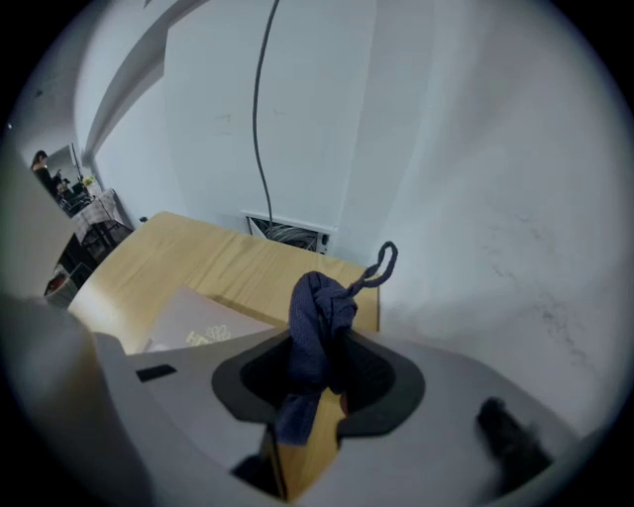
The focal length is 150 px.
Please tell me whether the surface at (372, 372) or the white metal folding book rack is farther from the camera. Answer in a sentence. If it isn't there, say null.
null
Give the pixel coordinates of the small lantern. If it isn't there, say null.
null
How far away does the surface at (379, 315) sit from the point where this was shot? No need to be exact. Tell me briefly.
Roughly 0.21 metres from the viewpoint.
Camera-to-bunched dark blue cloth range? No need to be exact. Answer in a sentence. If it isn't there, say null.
I'd estimate 0.10 metres.
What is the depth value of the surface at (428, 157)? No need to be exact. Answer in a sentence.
It's 0.17 metres away.
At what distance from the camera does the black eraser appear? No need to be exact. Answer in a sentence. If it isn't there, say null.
null
